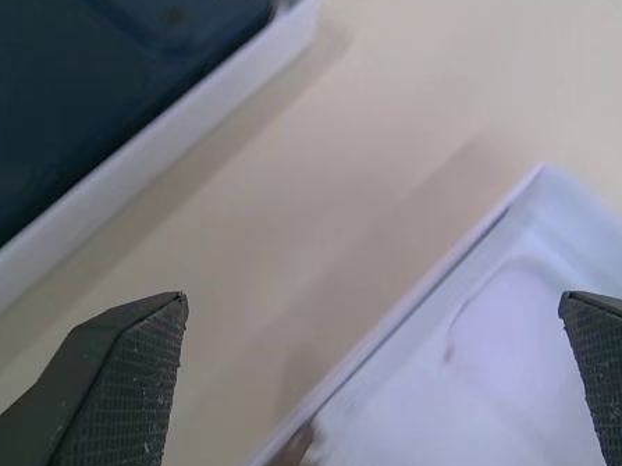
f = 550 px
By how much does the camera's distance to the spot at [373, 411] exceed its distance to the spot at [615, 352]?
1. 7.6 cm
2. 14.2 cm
1
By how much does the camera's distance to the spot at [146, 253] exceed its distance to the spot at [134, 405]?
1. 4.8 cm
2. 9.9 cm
2
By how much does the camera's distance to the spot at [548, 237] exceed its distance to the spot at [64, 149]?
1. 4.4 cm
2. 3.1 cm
2
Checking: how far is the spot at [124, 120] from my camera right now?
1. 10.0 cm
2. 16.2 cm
2
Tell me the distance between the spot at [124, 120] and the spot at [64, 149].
1.8 cm
